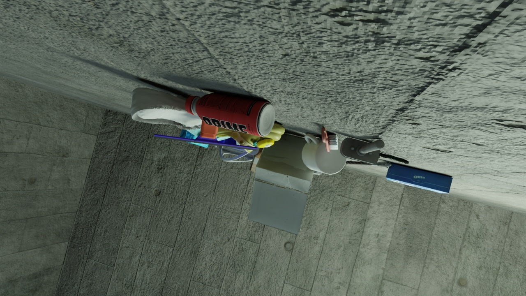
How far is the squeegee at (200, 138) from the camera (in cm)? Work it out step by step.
Edges: (154, 134), (254, 148)
Real span across the line of sight: about 22.7 cm
Apparent span = sqrt((254 - 154)^2 + (148 - 134)^2) = 101 px
Focal length: about 380 px
Distance = focal length * real span / apparent span = 380 * 22.7 / 101 = 85.4 cm
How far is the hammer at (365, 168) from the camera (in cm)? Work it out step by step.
Edges: (345, 164), (388, 169)
Real span across the line of sight: about 15.3 cm
Apparent span = sqrt((388 - 345)^2 + (169 - 164)^2) = 43 px
Distance = focal length * real span / apparent span = 380 * 15.3 / 43 = 135.2 cm
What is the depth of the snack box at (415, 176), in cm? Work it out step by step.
Edges: (387, 170), (450, 186)
Real span across the line of sight: about 22.7 cm
Apparent span = sqrt((450 - 387)^2 + (186 - 170)^2) = 65 px
Distance = focal length * real span / apparent span = 380 * 22.7 / 65 = 132.7 cm
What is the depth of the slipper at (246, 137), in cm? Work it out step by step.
Edges: (216, 138), (285, 132)
Real span across the line of sight: about 17.7 cm
Apparent span = sqrt((285 - 216)^2 + (138 - 132)^2) = 69 px
Distance = focal length * real span / apparent span = 380 * 17.7 / 69 = 97.5 cm
